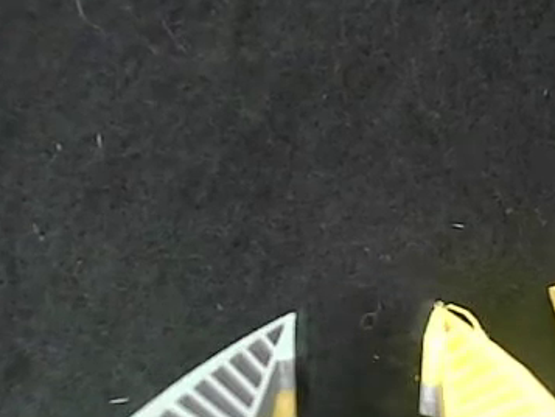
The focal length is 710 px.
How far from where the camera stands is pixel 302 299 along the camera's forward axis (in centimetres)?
14.4

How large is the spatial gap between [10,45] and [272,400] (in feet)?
0.297

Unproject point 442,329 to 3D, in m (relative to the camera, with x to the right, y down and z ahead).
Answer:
(0.030, 0.022, 0.125)

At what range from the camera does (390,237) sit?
0.143 m

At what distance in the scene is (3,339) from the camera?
14.6 cm

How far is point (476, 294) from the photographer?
142 mm

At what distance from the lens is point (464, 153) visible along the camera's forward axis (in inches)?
5.67

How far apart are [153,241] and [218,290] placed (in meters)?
0.016

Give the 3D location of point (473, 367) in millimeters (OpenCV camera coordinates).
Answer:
(32, 26, 113)

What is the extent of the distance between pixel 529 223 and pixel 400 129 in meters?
0.033

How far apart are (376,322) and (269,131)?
0.147 ft

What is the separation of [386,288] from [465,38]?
0.179ft

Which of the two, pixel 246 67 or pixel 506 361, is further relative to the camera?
pixel 246 67

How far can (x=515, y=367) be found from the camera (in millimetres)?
111

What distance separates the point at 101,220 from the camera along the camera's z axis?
147 millimetres

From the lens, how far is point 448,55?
14.6cm

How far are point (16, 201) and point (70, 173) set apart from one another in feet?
0.040

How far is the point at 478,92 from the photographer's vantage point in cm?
14.5

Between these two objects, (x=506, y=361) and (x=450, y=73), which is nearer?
(x=506, y=361)

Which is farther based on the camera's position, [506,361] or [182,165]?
[182,165]

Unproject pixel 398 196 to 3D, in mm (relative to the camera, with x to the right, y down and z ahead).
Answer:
(25, -2, 144)
